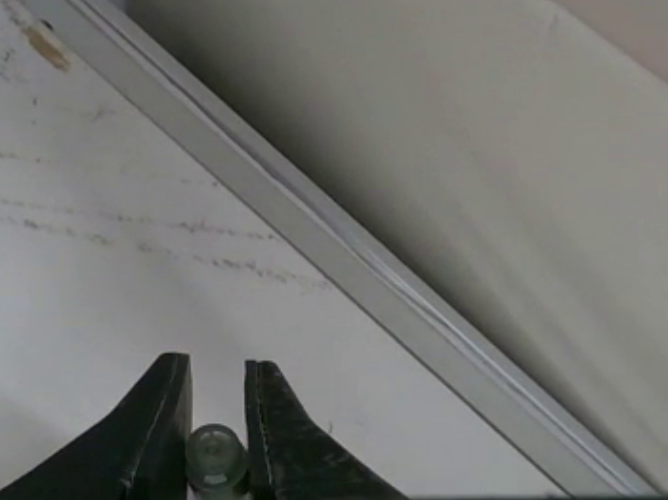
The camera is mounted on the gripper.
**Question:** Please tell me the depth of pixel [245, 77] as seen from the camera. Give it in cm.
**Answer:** The depth is 43.5 cm.

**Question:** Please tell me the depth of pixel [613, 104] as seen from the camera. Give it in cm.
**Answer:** The depth is 29.3 cm.

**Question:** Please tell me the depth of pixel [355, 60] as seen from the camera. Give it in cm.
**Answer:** The depth is 36.7 cm.

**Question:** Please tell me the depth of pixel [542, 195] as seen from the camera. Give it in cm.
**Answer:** The depth is 34.3 cm.

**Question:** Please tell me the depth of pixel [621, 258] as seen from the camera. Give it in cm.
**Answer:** The depth is 33.8 cm.

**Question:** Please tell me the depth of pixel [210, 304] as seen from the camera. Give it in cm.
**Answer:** The depth is 36.6 cm.

